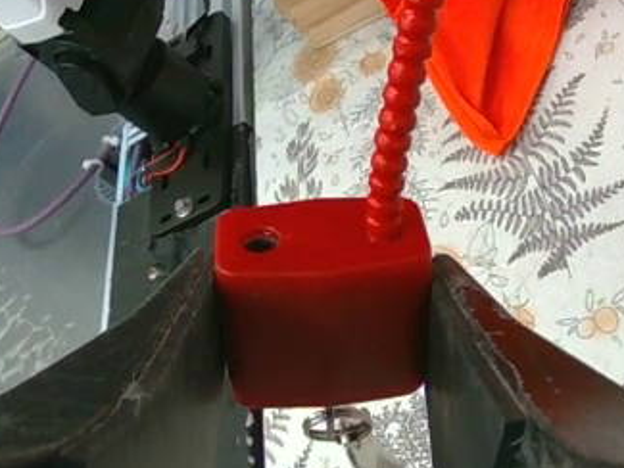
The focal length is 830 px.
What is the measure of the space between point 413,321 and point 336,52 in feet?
1.532

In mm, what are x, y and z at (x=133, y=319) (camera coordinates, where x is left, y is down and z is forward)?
(23, 11, 108)

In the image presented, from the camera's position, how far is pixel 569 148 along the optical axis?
1.414ft

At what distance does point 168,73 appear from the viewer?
58.3 centimetres

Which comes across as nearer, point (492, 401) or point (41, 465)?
point (41, 465)

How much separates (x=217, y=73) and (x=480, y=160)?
0.251 metres

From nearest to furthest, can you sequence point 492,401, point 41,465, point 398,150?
point 41,465 → point 492,401 → point 398,150

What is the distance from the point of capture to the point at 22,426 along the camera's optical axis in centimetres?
7.3

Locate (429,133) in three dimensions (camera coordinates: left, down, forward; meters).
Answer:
(-0.070, -0.061, 0.493)

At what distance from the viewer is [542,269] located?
0.411 m

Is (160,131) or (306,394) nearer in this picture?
(306,394)

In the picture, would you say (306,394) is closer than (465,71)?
Yes

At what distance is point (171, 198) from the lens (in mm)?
596

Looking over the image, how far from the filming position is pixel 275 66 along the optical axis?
0.613 metres

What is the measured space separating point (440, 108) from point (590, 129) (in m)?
0.099

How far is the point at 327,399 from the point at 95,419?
69 mm

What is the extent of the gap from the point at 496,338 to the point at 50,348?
1.845ft

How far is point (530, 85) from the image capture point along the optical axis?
456 millimetres

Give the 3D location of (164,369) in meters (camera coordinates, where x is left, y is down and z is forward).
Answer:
(0.016, 0.014, 0.092)

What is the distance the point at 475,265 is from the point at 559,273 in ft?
0.153

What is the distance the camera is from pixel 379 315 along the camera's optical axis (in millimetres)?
130

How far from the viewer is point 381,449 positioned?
1.379 feet

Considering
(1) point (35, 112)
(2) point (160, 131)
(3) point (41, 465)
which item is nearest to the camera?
(3) point (41, 465)
